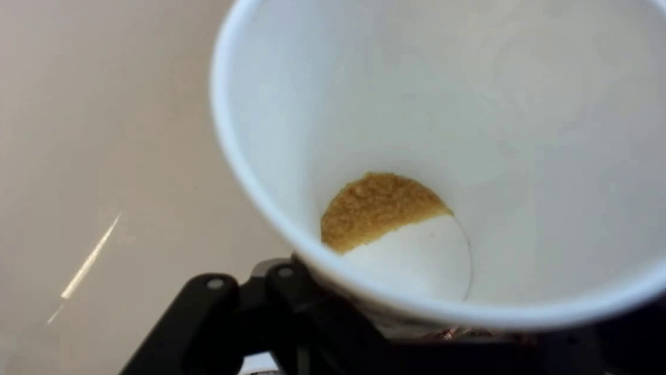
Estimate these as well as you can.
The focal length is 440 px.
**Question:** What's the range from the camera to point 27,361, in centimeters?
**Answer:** 48.5 centimeters

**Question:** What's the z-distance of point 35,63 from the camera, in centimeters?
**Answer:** 28.4 centimeters

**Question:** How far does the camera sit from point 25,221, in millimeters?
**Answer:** 363 millimeters

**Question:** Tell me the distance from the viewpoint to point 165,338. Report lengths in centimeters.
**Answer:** 9.0 centimeters

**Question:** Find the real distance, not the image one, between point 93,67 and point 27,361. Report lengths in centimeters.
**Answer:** 39.0 centimeters

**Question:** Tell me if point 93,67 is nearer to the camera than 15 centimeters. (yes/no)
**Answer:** no

